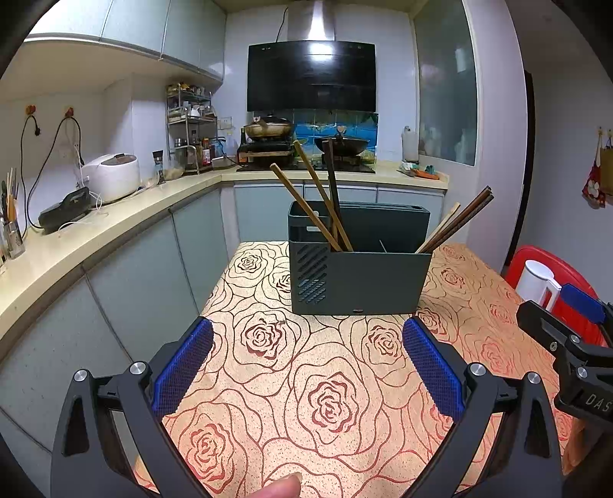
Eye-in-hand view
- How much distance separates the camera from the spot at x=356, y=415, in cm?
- 21 cm
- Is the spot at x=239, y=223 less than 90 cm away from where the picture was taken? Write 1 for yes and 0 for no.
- 0
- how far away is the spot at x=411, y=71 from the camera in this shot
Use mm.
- 1187 mm
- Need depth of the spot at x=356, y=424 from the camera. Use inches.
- 8 in
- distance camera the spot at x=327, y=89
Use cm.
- 124 cm
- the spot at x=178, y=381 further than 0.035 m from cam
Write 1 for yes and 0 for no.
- 1
